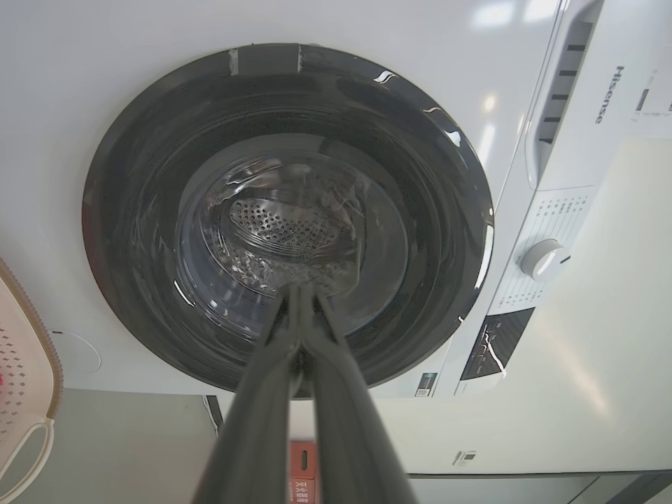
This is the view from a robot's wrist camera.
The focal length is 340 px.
Input: How far away from the viewer does the basket seen at (8,336) sit? I need it in cm.
Output: 40.0
Input: Along the viewing direction, how far away is pixel (355,315)? I need it in cm.
Output: 52.0
Input: distance from pixel (48,128) to the basket seen at (8,336)? I need it in cm.
Output: 27.7
Input: Depth to pixel (374,137), please. I need it in cm.
Output: 37.1
Input: Does the camera see pixel (332,78) from a shorter distance than pixel (498,313)?
Output: Yes.
Input: what is distance of pixel (48,128) to the camera
I need it in cm.
Output: 34.5
Input: Find the distance between pixel (246,243) and the camera. I need it in cm.
Output: 47.8
Input: Need depth of pixel (503,304) from the camera. I need it in cm.
Output: 53.2
